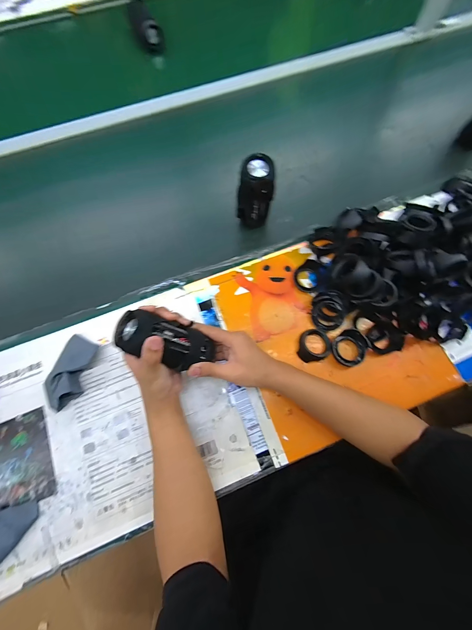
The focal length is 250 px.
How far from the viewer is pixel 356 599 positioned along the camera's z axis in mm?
386

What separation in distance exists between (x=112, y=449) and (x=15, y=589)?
22.8 centimetres

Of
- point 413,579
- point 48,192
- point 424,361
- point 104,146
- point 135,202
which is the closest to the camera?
point 413,579

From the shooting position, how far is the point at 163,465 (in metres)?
0.38

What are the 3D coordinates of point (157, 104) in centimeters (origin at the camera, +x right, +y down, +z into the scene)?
(-26.3, -70.1, 85.0)

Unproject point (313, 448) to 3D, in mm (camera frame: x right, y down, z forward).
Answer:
(132, 227, 433)

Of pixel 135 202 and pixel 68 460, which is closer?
pixel 68 460

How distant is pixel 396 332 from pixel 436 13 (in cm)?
103.0

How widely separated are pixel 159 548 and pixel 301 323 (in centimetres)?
41.3

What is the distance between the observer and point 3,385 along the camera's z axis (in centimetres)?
46.5

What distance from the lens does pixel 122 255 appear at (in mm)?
866

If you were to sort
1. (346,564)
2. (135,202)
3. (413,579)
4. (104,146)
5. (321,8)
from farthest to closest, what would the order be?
(321,8) → (135,202) → (104,146) → (346,564) → (413,579)

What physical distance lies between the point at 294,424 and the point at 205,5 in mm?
1499

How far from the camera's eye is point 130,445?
0.44 m

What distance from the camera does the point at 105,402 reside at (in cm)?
46.1

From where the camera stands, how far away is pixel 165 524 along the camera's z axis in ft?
1.17

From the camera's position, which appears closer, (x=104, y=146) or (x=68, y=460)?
(x=68, y=460)

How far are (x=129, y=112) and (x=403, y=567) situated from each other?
1.25 m

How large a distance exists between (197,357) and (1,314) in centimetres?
51.4

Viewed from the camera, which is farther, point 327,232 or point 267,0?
point 267,0

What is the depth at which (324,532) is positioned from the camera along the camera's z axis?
1.437 feet

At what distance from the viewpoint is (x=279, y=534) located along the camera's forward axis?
17.83 inches

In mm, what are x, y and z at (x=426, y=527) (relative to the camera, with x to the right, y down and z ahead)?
(274, 306, 366)
